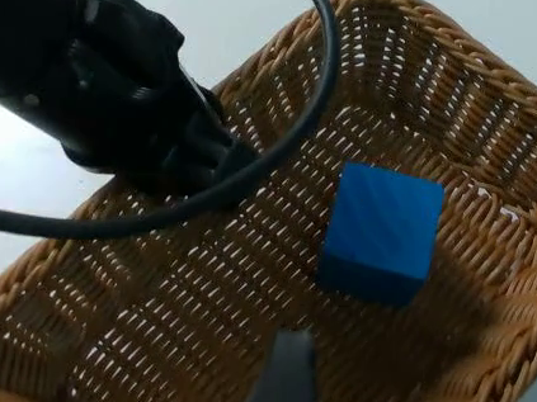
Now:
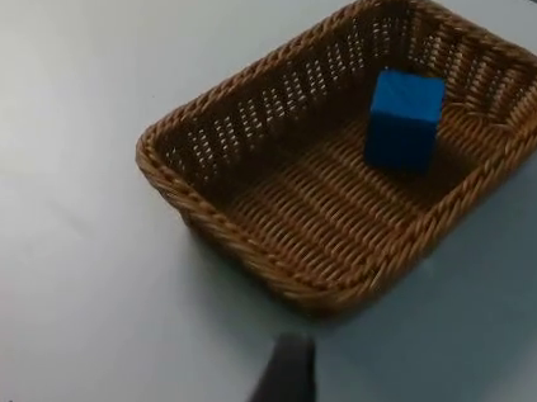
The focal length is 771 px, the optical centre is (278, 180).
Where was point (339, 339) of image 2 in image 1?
out of view
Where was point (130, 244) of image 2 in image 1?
out of view
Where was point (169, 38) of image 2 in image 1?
hidden
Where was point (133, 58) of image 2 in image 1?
hidden
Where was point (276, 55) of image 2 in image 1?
hidden
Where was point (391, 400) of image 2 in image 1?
out of view
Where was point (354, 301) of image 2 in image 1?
out of view
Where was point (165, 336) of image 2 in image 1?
out of view
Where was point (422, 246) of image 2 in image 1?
out of view
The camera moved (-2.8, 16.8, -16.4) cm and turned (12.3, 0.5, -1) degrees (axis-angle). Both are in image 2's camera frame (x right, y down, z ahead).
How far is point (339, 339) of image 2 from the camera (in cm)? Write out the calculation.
In image 1: out of view, so can't triangulate
Estimated depth: about 49.2 cm
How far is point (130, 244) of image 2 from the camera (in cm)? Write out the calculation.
In image 1: out of view, so can't triangulate
Estimated depth: about 53.5 cm
